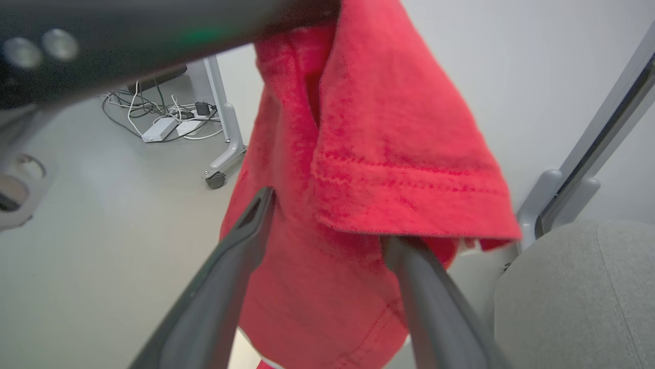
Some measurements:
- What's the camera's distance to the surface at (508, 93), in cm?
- Approx. 51.9 cm.
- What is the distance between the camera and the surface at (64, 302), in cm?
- Approx. 57.6 cm.
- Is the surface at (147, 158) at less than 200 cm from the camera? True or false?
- True.
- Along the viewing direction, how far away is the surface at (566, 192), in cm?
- Approx. 59.0 cm.
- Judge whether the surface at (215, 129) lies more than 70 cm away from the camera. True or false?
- True.
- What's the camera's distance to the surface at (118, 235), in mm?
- Approx. 732 mm.
